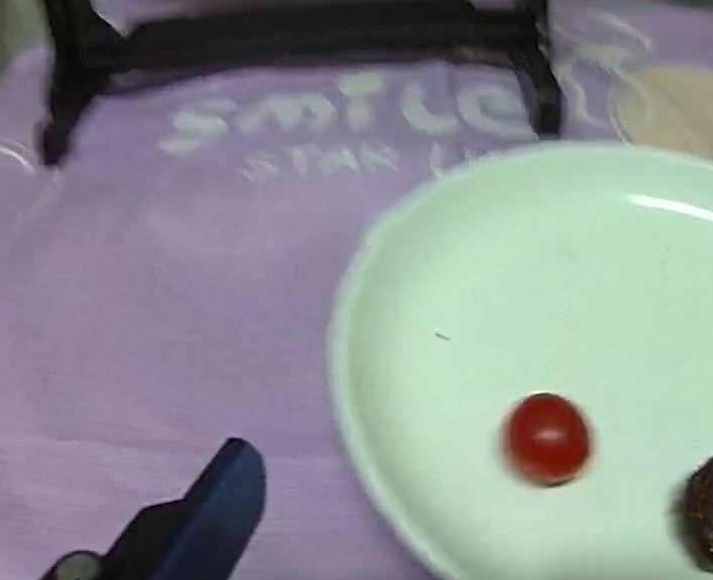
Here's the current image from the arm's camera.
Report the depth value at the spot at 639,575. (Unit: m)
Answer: 0.17 m or so.
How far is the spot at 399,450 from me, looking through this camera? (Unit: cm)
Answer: Depth: 20 cm.
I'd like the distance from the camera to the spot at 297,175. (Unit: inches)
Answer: Close to 13 in.
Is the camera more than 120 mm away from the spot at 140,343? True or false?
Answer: True
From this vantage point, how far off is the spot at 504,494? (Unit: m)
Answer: That's 0.20 m.
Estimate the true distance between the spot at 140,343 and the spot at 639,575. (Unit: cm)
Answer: My estimate is 22 cm.
